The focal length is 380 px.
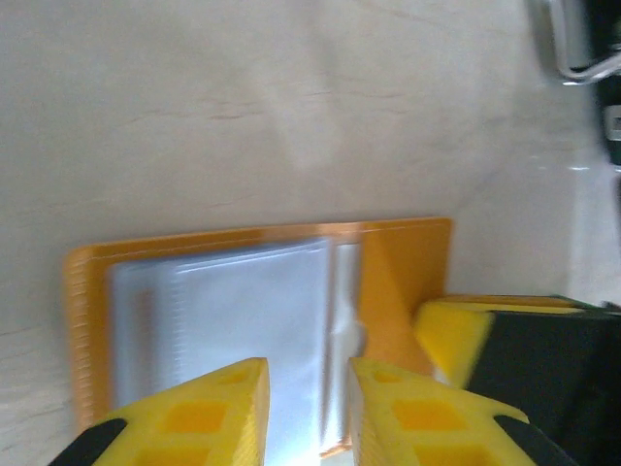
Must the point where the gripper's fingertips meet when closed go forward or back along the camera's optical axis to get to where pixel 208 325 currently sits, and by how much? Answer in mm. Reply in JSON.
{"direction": "forward", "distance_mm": 27}

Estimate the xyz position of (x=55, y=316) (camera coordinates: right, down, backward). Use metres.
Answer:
(-0.068, 0.022, -0.103)

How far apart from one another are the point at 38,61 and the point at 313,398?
14.0 cm

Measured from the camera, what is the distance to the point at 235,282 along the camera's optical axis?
123 millimetres

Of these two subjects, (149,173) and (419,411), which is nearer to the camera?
(419,411)

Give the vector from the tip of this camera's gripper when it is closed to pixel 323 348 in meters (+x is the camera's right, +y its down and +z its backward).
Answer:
(0.007, 0.010, -0.058)

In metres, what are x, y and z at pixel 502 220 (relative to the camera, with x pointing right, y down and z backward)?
(0.113, -0.008, -0.216)

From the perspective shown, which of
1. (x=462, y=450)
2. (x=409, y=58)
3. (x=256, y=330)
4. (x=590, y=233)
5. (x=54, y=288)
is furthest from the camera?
(x=590, y=233)

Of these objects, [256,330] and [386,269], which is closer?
[256,330]

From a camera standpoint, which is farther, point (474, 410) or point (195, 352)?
point (195, 352)

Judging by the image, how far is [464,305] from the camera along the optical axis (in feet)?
0.55

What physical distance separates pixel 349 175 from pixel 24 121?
0.339 ft

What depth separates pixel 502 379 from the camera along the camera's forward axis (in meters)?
0.14

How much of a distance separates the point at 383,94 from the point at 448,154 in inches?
1.96

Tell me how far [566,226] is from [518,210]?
7.0 cm

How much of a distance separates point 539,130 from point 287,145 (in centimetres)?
17.1

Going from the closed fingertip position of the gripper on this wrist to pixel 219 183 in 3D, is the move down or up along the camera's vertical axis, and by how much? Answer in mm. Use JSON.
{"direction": "up", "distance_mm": 51}

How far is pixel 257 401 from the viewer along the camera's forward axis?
7.6 cm

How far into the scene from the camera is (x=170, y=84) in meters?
0.11

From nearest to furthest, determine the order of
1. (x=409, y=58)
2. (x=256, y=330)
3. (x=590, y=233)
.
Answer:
(x=256, y=330) < (x=409, y=58) < (x=590, y=233)

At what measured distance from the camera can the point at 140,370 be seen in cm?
11.3

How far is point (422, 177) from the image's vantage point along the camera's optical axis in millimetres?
172

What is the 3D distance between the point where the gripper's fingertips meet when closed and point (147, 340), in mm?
51

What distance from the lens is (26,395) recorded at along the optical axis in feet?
0.34

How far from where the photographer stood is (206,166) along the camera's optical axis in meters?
0.12

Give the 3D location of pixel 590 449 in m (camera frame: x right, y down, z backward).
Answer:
(0.099, 0.075, -0.132)

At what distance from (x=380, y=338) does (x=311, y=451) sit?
0.06m
